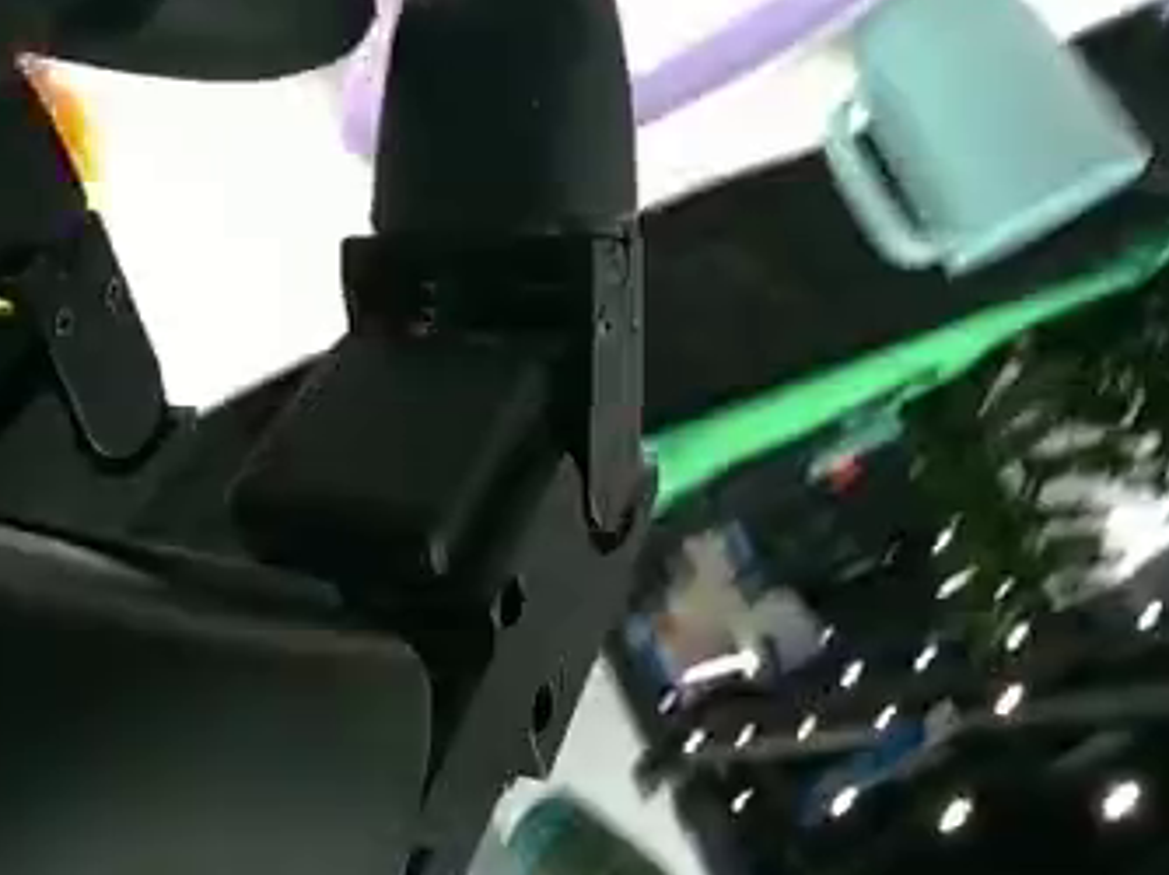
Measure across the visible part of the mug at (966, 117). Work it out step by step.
Physical span ≈ 9.6 cm
Edge pixels: (846, 198), (1073, 46)
Apparent span = sqrt((1073 - 846)^2 + (198 - 46)^2) = 273 px
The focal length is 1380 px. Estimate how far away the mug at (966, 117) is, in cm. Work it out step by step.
Depth = focal length * physical span / apparent span = 1380 * 9.6 / 273 = 48.5 cm
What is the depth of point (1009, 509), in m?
3.806
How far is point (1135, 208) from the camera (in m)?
1.054
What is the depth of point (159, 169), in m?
0.336
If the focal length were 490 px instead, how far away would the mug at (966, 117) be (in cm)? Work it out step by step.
Depth = focal length * physical span / apparent span = 490 * 9.6 / 273 = 17.2 cm
